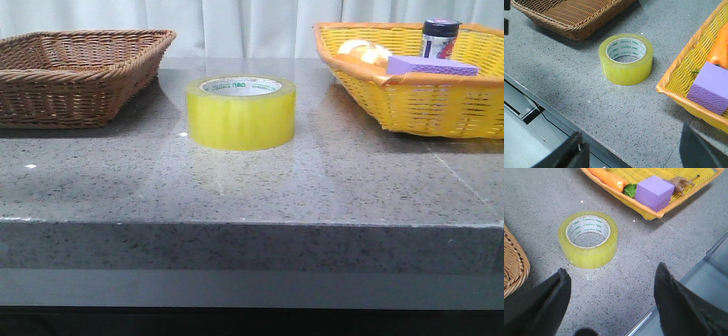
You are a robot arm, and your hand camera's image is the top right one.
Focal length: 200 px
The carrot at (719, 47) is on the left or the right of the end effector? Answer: right
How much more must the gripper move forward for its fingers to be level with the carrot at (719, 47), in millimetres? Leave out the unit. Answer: 297
